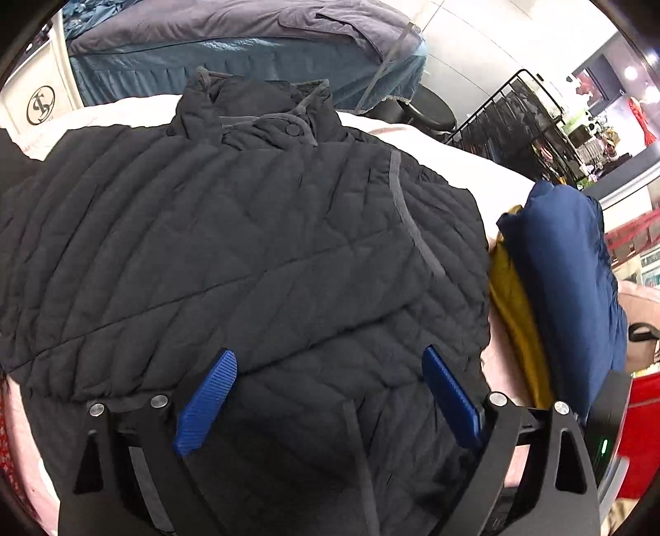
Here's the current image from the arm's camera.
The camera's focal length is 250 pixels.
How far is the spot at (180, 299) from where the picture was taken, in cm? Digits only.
13.2

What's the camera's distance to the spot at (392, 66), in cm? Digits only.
53.4

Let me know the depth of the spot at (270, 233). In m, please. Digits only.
0.159

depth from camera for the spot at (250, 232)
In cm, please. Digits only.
15.7

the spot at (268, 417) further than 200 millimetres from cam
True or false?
False.

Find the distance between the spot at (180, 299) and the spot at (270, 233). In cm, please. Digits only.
7.1

